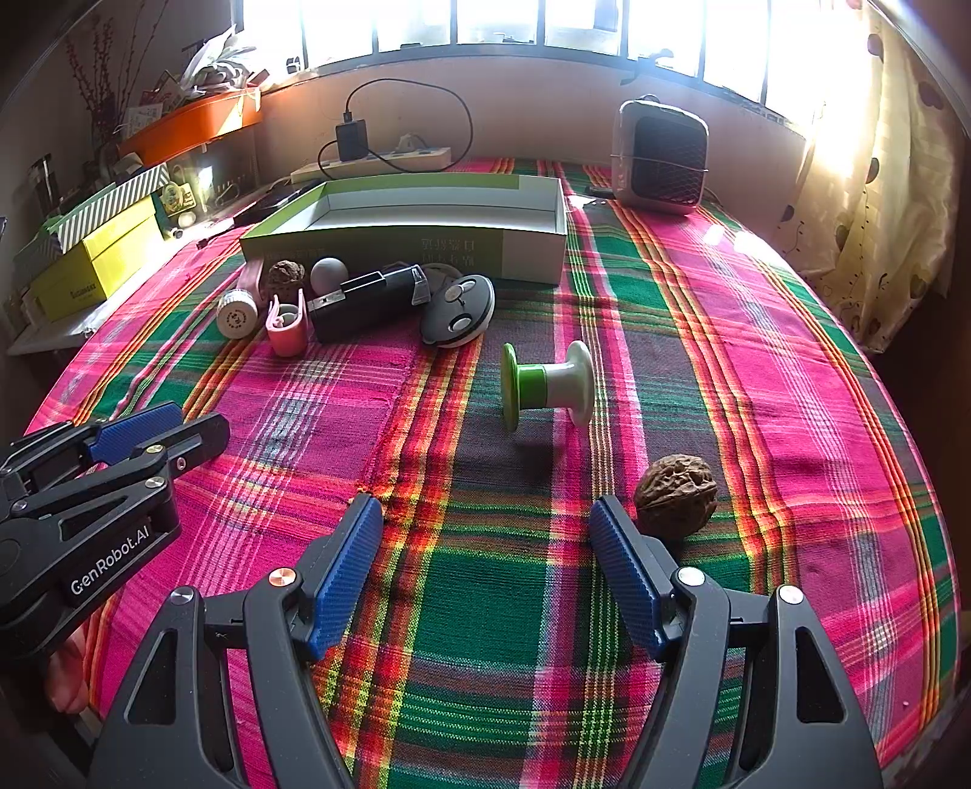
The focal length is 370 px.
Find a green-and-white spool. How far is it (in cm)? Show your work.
Position in the image: (547, 384)
Opposite edges: (501, 388), (594, 383)
Apparent span = √((594 - 501)² + (388 - 383)²) = 93 px
Real span ≈ 3.3 cm
Depth = focal length × real span / apparent span = 370 × 3.3 / 93 = 13.1 cm
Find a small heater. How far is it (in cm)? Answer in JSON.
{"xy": [662, 158], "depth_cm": 30.0}
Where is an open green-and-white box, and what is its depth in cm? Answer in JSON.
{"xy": [425, 243], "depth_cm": 21.2}
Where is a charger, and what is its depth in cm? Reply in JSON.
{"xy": [351, 139], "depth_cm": 43.8}
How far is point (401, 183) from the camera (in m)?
0.310
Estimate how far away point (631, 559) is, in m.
0.080
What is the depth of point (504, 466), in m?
0.136
